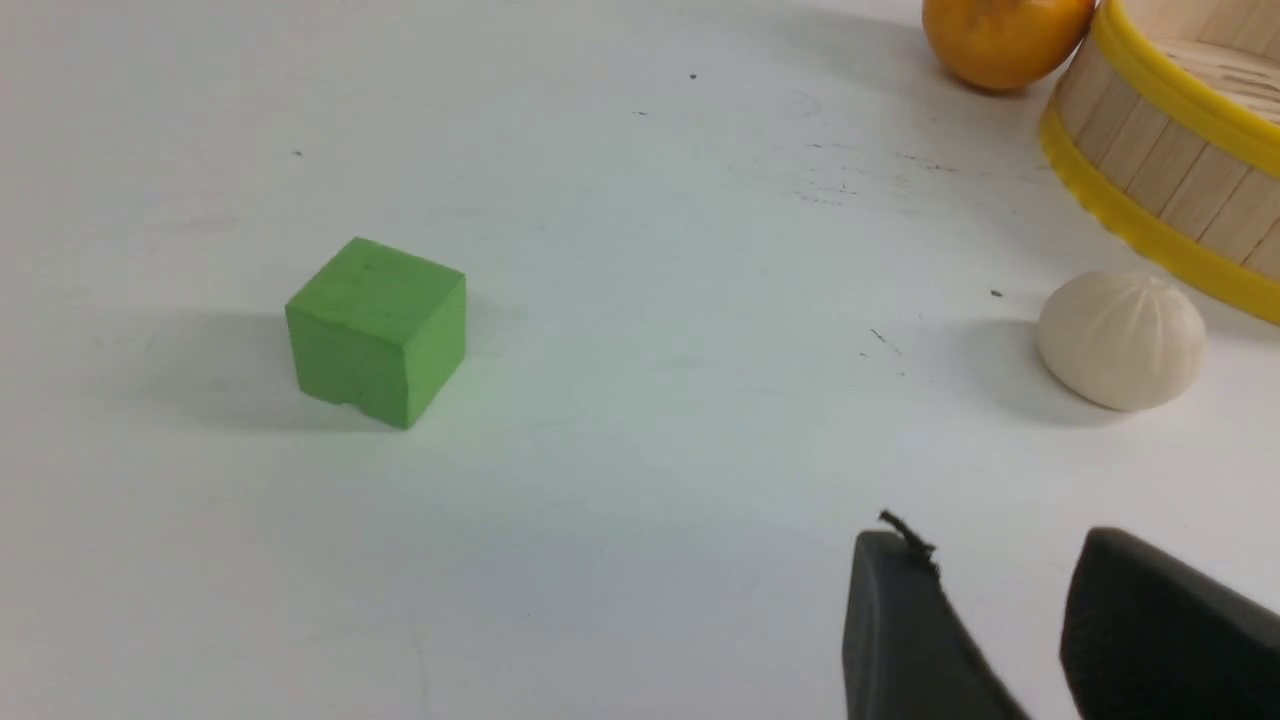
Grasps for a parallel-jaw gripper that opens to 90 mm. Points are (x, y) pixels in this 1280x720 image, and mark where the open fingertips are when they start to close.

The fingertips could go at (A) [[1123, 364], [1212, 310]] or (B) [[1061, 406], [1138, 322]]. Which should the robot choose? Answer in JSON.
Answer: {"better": "B", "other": "finger_hits_object"}

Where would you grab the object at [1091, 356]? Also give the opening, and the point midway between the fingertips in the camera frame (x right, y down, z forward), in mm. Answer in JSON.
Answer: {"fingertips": [[999, 325], [1215, 404]], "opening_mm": 74, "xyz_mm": [157, -2, 310]}

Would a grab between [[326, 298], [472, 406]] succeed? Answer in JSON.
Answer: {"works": true}

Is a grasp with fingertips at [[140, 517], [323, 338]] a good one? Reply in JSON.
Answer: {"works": false, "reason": "finger_hits_object"}

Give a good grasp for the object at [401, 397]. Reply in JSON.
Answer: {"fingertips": [[282, 319], [487, 398]]}

